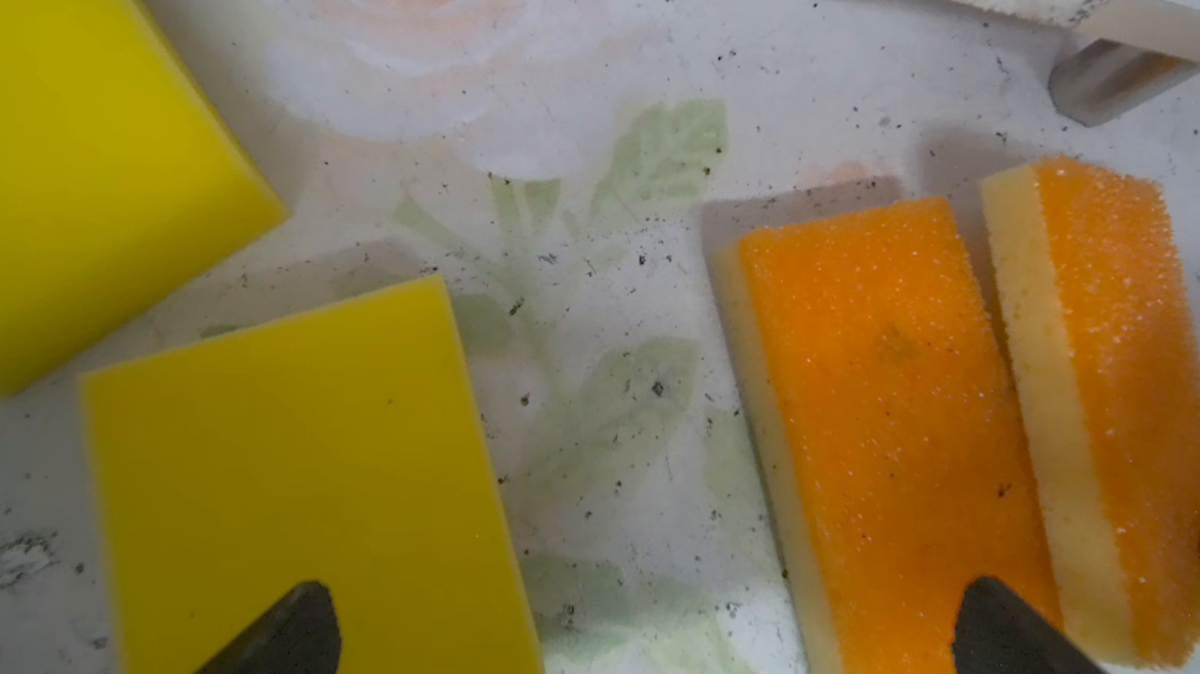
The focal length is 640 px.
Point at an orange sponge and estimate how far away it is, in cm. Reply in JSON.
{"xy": [872, 370], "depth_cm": 16.7}
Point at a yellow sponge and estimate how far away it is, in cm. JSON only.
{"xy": [285, 446], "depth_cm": 12.9}
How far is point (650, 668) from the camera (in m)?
0.158
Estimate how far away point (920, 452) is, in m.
0.165
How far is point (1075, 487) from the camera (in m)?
0.160
